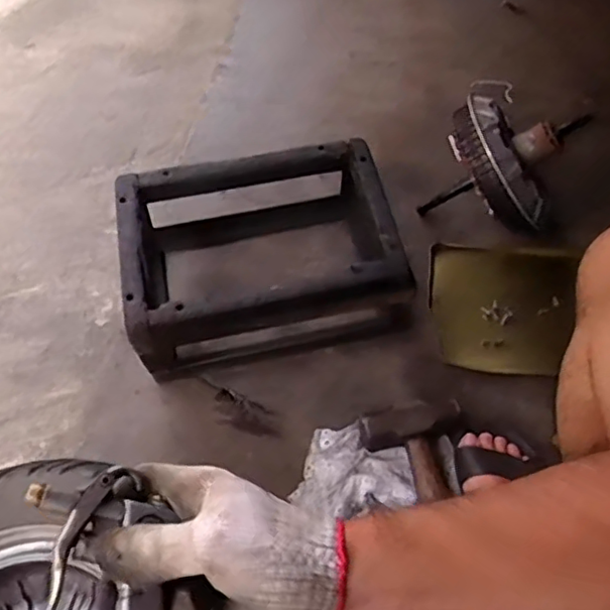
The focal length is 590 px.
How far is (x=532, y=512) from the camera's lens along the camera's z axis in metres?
0.317

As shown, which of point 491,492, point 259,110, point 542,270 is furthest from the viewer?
point 259,110

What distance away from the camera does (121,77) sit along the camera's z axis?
1.269 meters

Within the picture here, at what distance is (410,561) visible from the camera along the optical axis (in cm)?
30.3

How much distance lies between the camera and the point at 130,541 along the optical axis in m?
0.290

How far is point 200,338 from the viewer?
0.749m

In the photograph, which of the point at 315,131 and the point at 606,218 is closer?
the point at 606,218

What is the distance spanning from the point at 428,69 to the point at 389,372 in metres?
0.747

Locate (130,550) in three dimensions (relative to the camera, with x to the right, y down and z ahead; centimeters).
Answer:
(-8.4, 11.8, 28.7)

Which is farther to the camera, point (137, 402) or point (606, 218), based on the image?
point (606, 218)

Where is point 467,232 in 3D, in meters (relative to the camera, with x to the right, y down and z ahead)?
(0.275, -0.123, 1.003)

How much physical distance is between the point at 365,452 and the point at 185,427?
0.242 metres

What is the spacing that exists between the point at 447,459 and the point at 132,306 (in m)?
0.440

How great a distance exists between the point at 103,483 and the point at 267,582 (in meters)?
0.099

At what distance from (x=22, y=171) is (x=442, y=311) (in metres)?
0.854

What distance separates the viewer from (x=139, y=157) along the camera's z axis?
1.129m

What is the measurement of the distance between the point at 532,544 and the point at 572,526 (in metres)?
0.023

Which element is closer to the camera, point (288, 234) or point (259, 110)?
point (288, 234)

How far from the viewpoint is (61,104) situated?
1267 millimetres

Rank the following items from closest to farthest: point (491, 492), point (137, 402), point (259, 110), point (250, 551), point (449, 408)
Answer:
point (250, 551), point (491, 492), point (449, 408), point (137, 402), point (259, 110)

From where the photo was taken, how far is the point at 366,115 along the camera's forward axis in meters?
1.146

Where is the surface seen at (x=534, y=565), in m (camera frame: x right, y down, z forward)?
(0.121, 0.137, 0.313)

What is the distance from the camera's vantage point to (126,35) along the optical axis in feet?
4.724
